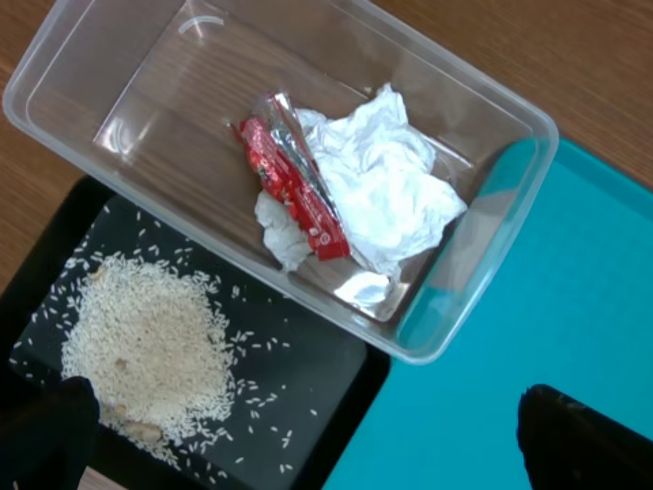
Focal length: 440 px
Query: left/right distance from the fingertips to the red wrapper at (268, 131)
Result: Should be 3.1 centimeters to the left.
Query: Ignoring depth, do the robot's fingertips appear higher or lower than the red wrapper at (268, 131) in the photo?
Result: The robot's fingertips are lower in the photo.
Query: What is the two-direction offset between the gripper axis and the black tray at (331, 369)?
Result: Move 1.7 centimeters to the right and 17.8 centimeters down.
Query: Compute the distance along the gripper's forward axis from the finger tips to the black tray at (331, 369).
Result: Still 21.1 centimeters.
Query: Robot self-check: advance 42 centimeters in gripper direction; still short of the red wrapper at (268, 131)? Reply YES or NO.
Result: NO
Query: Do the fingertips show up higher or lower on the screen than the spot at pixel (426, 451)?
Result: In the image, the fingertips appear higher than the spot at pixel (426, 451).
